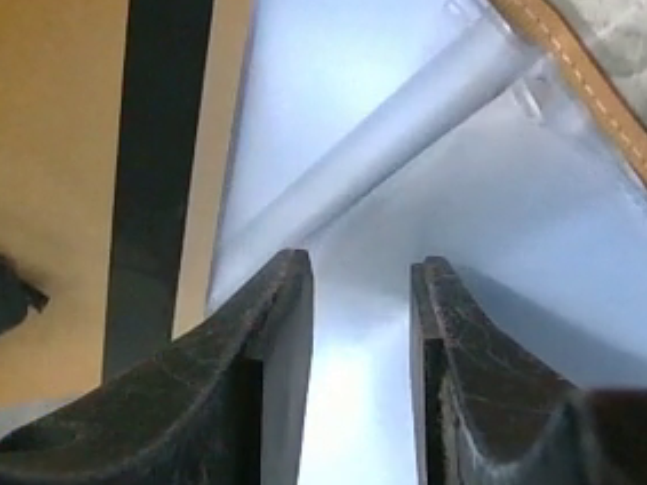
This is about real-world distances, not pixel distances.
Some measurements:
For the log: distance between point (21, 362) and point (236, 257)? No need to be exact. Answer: Looks like 42mm.
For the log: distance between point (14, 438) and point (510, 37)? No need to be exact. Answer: Looks like 87mm.
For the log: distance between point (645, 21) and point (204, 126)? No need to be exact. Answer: Looks like 71mm.
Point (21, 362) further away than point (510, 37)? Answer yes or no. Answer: Yes.
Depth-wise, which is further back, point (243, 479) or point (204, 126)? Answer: I think point (204, 126).
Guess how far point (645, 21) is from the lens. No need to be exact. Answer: Maybe 125mm.
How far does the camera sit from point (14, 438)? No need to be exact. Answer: Estimated at 79mm.
